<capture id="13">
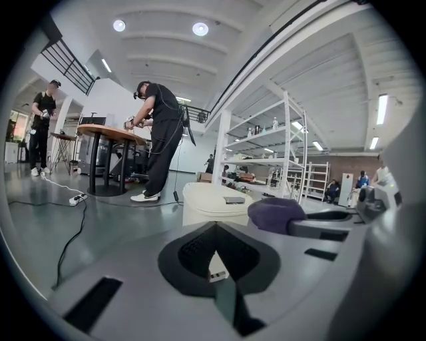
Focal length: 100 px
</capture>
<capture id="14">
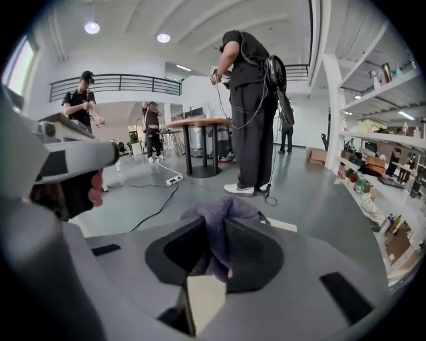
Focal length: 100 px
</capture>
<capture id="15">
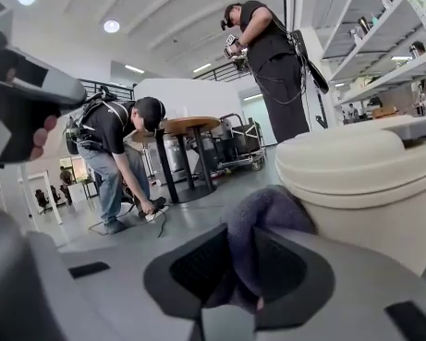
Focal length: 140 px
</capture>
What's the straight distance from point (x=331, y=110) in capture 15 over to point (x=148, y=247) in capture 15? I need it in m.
2.85
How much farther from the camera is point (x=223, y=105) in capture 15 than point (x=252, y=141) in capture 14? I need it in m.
2.62
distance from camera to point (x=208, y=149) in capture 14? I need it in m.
2.16
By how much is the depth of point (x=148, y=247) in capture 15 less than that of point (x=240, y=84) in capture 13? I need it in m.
1.27
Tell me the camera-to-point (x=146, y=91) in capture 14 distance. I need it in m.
3.46
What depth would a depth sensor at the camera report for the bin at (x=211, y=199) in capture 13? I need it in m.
0.26
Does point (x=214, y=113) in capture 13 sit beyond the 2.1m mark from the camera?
Yep
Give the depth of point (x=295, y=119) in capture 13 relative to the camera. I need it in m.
1.36
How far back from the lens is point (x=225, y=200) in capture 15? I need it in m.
1.15
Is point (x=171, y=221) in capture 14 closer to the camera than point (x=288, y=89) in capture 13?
Yep
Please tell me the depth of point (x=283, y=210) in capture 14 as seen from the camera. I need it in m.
0.68
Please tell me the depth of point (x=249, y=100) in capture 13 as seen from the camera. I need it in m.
2.47
